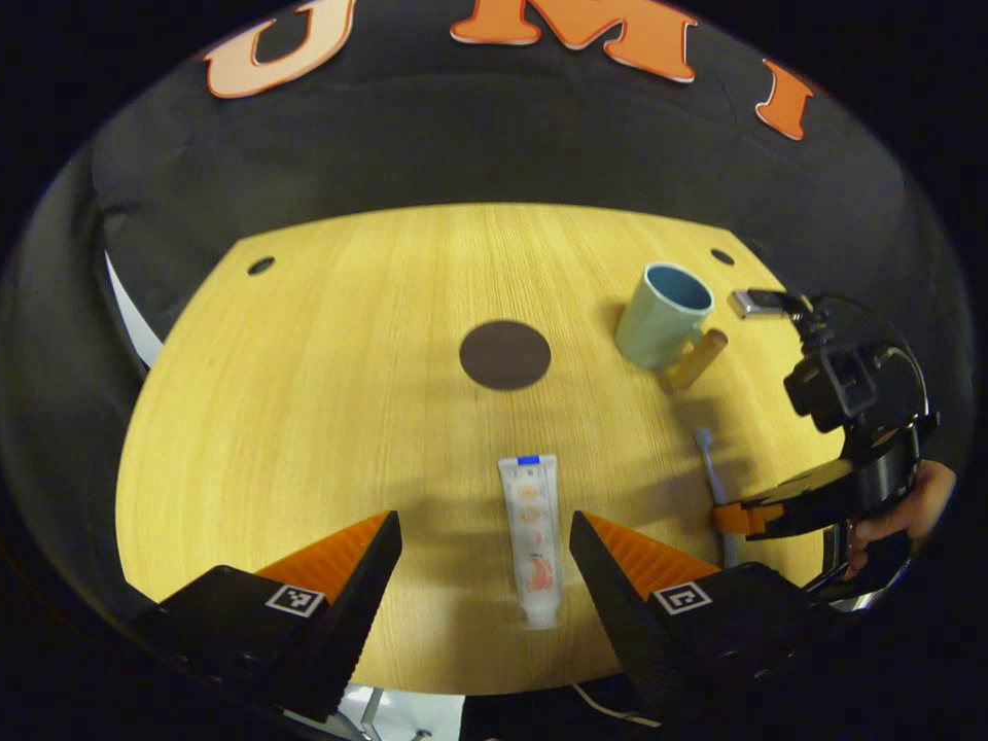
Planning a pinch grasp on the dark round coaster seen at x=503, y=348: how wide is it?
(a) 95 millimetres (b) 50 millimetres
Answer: (a)
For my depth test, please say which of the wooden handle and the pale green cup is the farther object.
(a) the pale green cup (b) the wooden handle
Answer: (a)
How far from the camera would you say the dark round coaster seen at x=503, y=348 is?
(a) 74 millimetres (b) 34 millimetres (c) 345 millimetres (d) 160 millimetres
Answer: (c)
